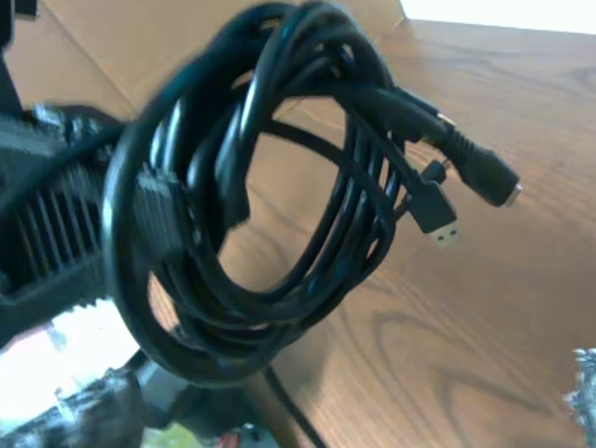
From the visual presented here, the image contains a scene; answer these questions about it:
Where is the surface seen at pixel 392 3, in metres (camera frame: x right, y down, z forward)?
(0.214, -0.492, 1.084)

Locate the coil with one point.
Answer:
[254, 194]

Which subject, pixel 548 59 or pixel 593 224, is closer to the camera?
pixel 593 224

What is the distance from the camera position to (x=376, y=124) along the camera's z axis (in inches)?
6.46

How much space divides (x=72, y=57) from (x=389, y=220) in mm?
840

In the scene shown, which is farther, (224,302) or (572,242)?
(572,242)

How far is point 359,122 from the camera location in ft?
0.539

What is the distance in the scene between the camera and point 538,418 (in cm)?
39.8

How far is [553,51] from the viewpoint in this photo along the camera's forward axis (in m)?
0.745

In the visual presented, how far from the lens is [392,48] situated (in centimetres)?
103.4

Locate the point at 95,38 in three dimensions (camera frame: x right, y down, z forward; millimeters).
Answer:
(-337, -312, 864)

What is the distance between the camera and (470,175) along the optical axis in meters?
0.165

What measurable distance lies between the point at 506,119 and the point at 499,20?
0.302 meters

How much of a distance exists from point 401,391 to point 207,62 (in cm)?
43.6

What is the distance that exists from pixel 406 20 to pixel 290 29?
1084 millimetres

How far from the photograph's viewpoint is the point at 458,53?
888 millimetres

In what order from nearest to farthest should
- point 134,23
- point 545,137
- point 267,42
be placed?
point 267,42, point 545,137, point 134,23

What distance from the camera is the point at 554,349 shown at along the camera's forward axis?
0.431 meters
